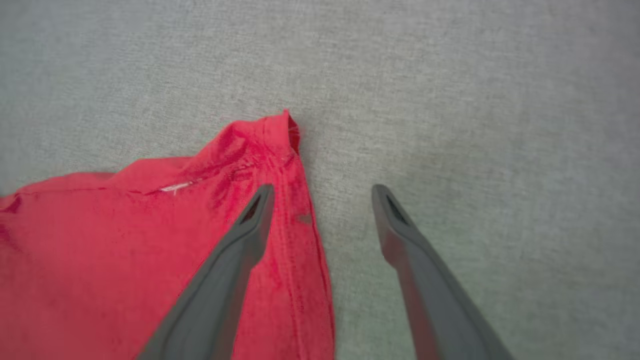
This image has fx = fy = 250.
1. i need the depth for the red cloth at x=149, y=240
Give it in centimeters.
14.1
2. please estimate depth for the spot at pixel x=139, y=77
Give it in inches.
6.5
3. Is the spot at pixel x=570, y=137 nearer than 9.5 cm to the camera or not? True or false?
false
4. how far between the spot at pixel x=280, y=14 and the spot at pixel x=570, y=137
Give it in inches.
7.1
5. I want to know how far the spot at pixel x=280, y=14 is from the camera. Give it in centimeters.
15.8
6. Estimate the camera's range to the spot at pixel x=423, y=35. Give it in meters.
0.141
